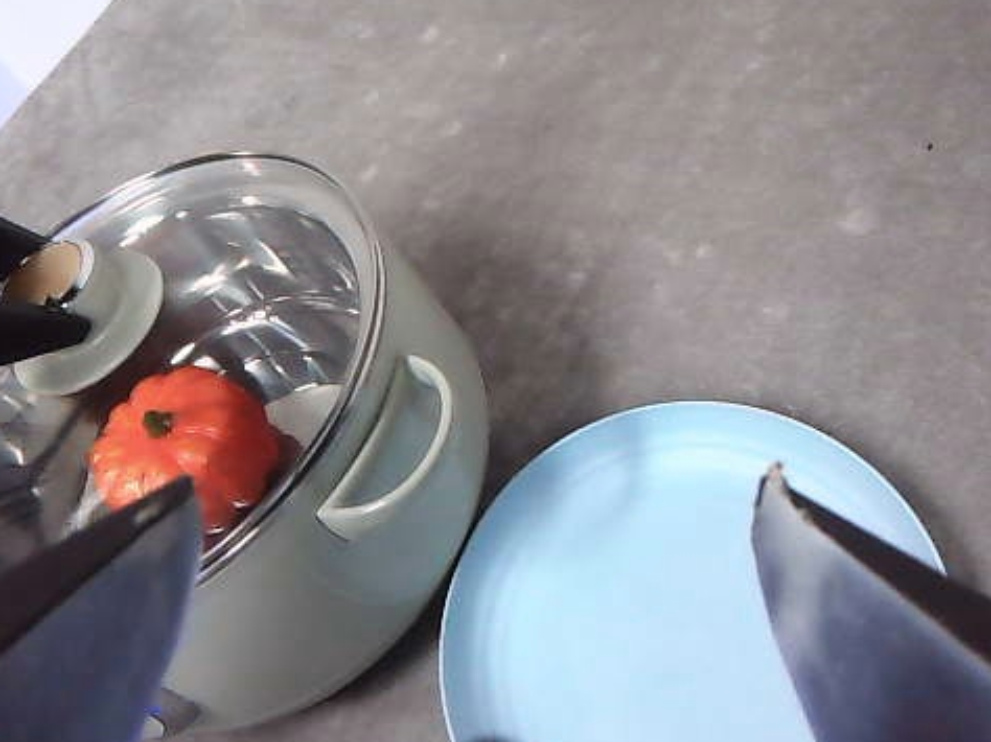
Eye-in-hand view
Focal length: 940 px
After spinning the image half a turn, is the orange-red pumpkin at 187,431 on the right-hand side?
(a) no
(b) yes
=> b
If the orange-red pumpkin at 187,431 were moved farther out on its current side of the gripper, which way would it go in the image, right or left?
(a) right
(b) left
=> b
